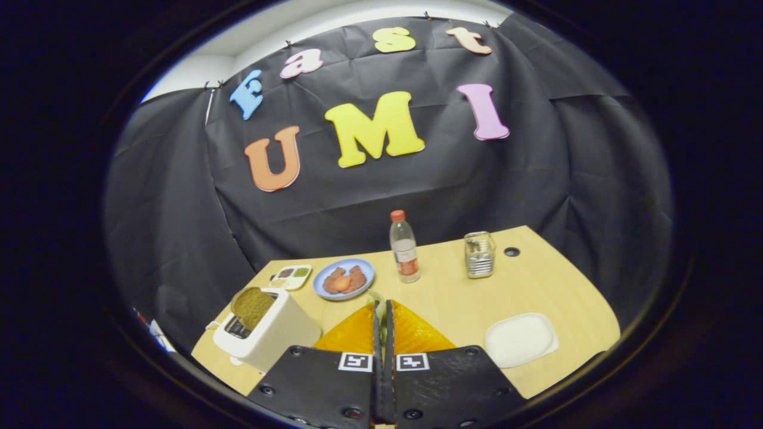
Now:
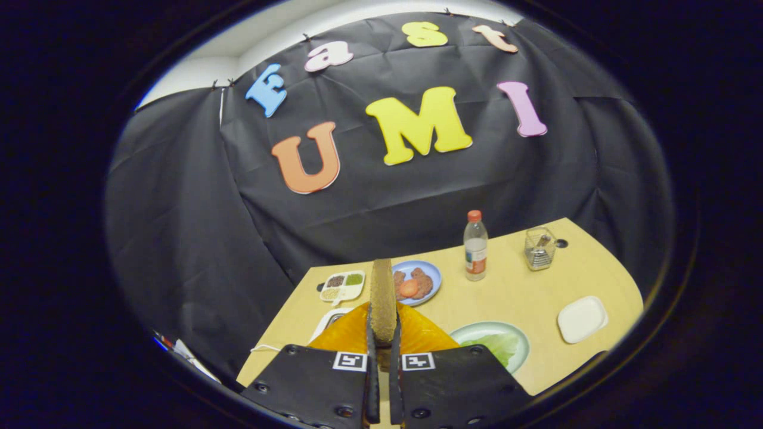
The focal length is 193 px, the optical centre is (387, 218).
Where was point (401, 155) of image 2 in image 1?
[354, 158]
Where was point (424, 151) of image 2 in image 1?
[376, 155]
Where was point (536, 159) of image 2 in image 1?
[497, 164]
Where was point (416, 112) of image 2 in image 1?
[370, 117]
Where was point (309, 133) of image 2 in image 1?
[276, 136]
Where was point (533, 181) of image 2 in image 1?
[492, 186]
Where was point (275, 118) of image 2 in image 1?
[251, 120]
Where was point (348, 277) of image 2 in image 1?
[297, 270]
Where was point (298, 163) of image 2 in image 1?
[265, 163]
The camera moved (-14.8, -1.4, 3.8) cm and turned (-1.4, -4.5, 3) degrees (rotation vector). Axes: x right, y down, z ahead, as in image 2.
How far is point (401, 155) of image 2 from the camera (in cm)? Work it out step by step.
In image 1: (354, 158)
Lens distortion: too large to triangulate
Estimated depth: about 70.8 cm
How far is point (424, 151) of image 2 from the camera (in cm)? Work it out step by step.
In image 1: (376, 155)
Lens distortion: too large to triangulate
Estimated depth: about 69.2 cm
